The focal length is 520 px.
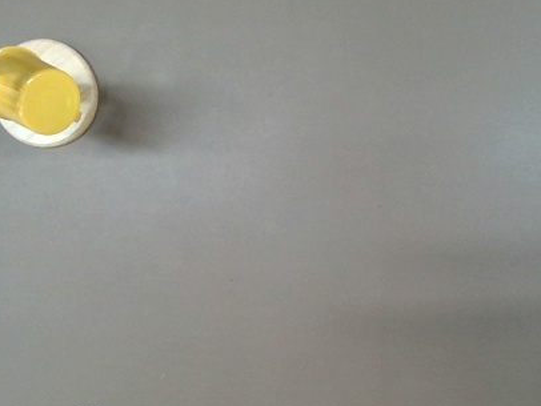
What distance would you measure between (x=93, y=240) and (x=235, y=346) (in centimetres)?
22.8

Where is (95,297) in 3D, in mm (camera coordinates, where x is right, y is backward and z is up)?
(-228, -672, -124)

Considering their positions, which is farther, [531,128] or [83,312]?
[83,312]

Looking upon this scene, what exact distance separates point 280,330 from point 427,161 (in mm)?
281

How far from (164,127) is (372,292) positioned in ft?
1.095

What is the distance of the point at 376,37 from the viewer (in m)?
0.639

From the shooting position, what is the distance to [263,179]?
652 mm

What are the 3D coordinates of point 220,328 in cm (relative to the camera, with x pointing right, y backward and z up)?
(-6.4, -66.0, -16.2)

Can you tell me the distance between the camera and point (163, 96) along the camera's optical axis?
26.00 inches

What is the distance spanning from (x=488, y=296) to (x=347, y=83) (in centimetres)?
31.9

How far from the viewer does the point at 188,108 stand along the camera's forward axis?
25.92 inches

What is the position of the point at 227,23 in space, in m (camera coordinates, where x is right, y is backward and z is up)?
(-0.052, -0.653, 0.218)

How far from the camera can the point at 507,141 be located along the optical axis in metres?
0.628

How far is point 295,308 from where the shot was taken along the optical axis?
0.652m

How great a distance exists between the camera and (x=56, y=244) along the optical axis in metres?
0.674

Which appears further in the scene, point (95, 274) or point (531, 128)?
point (95, 274)

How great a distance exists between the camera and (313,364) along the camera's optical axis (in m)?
0.651

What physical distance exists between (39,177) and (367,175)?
16.40 inches

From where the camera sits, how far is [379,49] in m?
0.639

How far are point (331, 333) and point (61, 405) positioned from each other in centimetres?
37.2
